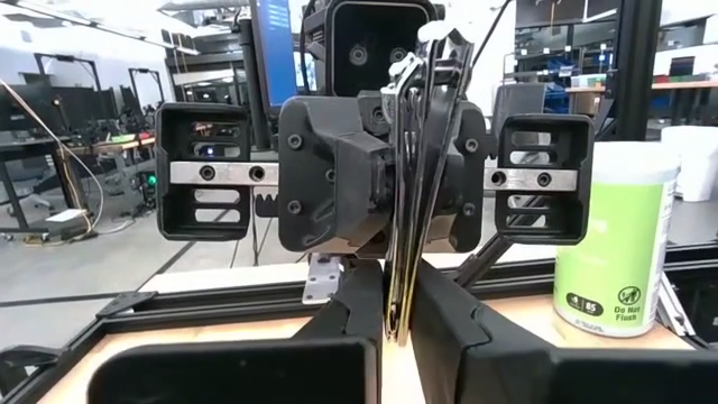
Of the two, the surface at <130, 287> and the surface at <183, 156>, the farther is the surface at <130, 287>.
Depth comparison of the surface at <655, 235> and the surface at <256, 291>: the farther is the surface at <256, 291>.
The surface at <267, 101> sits 1.03 m from the camera.
